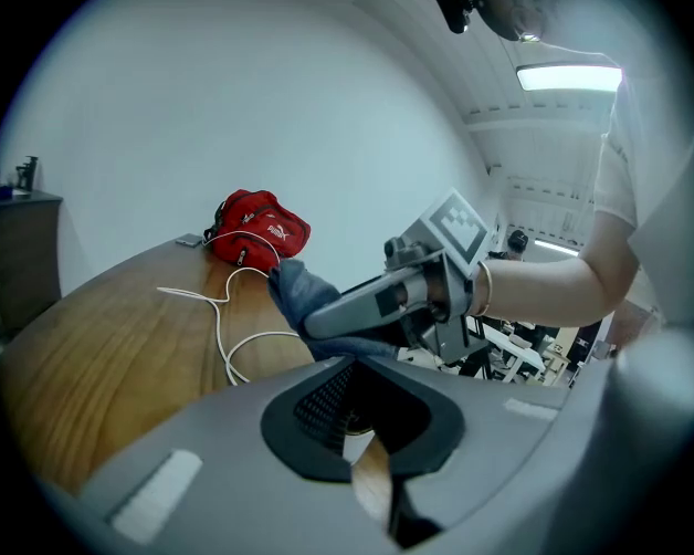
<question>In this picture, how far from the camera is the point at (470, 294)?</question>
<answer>12.1 cm.</answer>
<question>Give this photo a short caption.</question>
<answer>Handheld grippers at a wooden table</answer>
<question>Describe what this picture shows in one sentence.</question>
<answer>A fisheye view from a gripper shows a wooden table with a red bag, a white cable and dark blue fabric, while a person's arm reaches in with another gripper device bearing a square black-and-white marker.</answer>
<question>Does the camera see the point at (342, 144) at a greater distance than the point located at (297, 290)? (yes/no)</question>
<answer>Yes.</answer>
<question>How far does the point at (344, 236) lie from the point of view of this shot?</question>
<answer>100.1 cm.</answer>
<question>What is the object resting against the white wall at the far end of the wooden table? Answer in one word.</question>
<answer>Backpack</answer>
